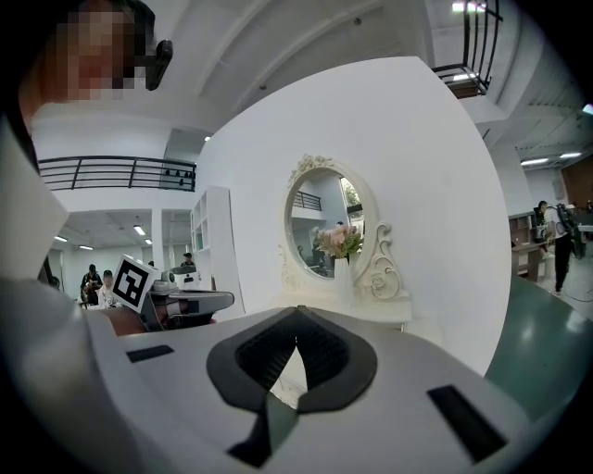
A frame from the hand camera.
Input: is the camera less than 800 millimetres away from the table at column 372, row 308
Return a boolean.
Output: true
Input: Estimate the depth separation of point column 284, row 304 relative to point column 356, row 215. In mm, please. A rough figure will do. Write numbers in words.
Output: one hundred seventeen millimetres
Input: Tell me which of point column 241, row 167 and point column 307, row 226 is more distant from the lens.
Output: point column 241, row 167
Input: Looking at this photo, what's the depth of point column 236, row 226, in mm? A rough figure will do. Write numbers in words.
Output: one thousand three hundred thirty-eight millimetres
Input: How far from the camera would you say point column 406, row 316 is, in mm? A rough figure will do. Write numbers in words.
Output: three hundred fifty-eight millimetres
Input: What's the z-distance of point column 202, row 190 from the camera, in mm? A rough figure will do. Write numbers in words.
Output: two thousand two hundred eighty-eight millimetres
